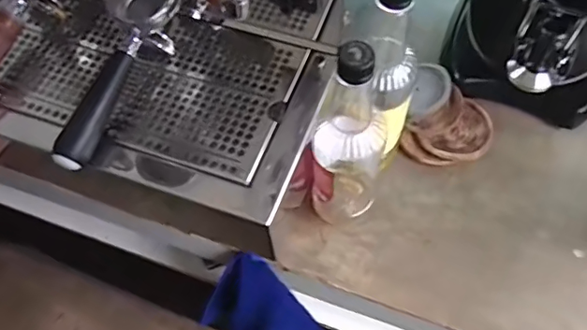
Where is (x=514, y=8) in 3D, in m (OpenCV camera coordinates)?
(0.258, -0.183, 0.609)

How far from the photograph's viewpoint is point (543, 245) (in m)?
0.61

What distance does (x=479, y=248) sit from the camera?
24.23 inches

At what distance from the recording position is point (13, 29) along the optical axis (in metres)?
0.56

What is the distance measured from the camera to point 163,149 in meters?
0.63

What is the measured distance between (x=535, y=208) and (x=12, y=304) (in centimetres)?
136.5

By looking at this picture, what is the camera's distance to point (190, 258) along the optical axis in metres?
0.78

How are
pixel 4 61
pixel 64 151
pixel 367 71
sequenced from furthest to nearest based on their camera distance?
pixel 4 61 > pixel 64 151 > pixel 367 71

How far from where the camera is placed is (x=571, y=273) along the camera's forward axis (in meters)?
0.59

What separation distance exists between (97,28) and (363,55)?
440 mm

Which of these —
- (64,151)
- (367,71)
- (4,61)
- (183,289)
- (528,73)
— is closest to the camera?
(367,71)

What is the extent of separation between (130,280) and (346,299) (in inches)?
42.14

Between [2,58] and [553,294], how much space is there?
65.2 centimetres

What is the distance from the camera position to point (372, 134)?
19.11 inches

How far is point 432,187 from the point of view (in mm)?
657

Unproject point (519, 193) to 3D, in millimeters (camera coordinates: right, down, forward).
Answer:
(280, 36, 648)

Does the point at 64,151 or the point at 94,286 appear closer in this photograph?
the point at 64,151

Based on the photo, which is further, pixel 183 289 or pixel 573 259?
pixel 183 289

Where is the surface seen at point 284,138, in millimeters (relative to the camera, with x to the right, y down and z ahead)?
(-11, -31, 623)

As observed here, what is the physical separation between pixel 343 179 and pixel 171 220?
21.4 centimetres

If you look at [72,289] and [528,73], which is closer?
[528,73]

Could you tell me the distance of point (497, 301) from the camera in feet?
1.92

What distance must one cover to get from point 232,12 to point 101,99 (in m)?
0.17
